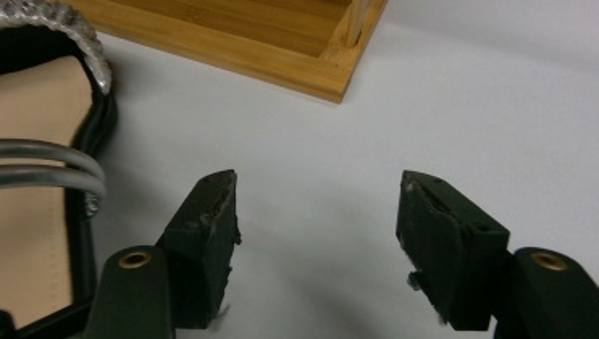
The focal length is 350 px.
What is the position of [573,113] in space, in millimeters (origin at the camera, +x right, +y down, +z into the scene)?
(147, -30, 192)

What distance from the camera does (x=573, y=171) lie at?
0.172 metres

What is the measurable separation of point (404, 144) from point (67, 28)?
17.1 centimetres

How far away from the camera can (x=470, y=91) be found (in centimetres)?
19.9

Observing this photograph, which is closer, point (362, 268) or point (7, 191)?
point (7, 191)

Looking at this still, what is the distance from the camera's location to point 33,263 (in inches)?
3.64

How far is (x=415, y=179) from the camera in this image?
0.311 feet

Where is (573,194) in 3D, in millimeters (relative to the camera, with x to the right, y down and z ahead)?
(126, 12, 165)

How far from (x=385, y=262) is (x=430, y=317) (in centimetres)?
2.6

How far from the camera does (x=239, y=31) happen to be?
21.9 centimetres

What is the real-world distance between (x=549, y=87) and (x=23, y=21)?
27.0 cm

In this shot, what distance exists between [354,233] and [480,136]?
0.087 meters

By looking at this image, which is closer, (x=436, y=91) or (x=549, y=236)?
(x=549, y=236)

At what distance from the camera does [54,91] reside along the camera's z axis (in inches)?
6.71

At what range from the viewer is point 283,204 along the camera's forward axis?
15.8cm

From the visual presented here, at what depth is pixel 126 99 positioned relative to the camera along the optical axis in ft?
0.627

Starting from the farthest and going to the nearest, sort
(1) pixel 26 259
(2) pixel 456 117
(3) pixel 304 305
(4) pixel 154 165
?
1. (2) pixel 456 117
2. (4) pixel 154 165
3. (3) pixel 304 305
4. (1) pixel 26 259
